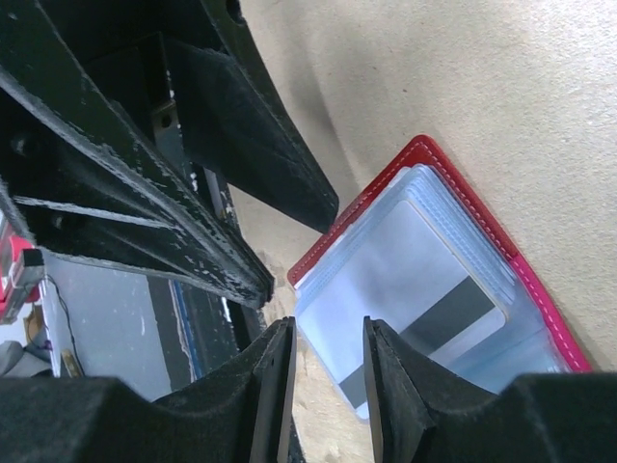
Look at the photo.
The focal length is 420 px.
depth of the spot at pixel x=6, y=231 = 822 mm.
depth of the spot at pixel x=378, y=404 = 119 mm.
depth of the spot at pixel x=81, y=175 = 131 mm.
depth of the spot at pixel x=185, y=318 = 327 mm.
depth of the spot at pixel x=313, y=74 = 210 mm.
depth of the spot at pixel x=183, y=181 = 118 mm.
